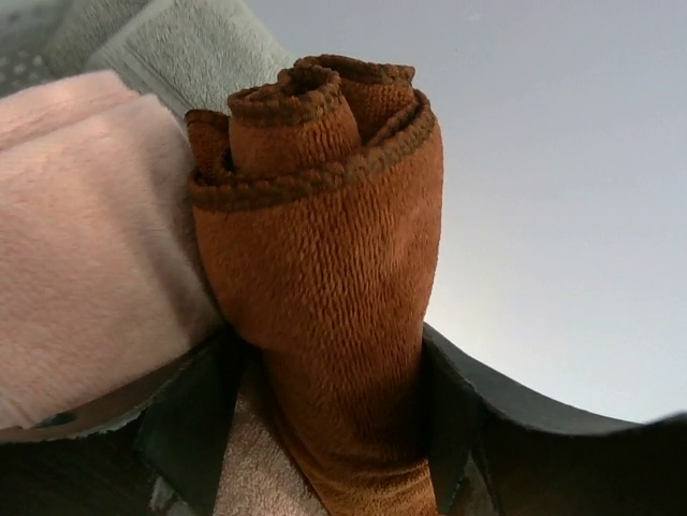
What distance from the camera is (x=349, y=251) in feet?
0.304

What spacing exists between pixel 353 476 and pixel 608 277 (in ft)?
0.875

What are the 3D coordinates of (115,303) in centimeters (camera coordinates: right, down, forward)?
(-5.8, 1.0, 10.3)

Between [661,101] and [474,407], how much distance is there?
0.764 ft

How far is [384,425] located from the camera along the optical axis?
11.6cm

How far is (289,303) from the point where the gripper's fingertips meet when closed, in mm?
53

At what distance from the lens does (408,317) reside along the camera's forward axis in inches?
4.20

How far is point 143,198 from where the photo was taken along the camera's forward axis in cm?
10.2

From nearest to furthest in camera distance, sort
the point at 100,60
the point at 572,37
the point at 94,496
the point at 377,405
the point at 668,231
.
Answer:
the point at 94,496 → the point at 377,405 → the point at 100,60 → the point at 572,37 → the point at 668,231

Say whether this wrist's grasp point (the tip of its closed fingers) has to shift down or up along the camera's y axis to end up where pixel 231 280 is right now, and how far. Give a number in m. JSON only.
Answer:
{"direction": "up", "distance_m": 0.020}

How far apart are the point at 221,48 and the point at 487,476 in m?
0.195

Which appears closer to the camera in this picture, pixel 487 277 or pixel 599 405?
pixel 487 277

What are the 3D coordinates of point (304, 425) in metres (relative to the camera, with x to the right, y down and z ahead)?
(-0.013, 0.046, 0.118)

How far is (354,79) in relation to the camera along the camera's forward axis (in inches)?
3.84

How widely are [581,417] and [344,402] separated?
0.191 ft

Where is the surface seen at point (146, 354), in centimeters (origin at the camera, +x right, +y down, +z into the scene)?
(-5.4, 2.4, 11.0)

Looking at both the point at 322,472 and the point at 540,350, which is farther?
the point at 540,350

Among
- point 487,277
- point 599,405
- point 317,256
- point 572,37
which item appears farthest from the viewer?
point 599,405

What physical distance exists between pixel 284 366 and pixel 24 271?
6.4 centimetres

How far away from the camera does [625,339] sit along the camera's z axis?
33.0 cm

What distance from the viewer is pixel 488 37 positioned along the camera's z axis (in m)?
0.240

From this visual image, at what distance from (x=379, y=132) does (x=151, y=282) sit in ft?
0.222

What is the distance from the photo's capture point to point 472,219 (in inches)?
12.68

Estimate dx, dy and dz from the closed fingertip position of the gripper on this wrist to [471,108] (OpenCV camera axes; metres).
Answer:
(0.087, -0.123, 0.121)

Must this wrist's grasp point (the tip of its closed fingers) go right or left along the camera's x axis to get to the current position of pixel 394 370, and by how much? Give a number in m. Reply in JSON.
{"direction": "right", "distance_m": 0.020}

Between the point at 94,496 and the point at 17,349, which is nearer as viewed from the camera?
the point at 94,496

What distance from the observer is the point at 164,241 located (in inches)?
4.18
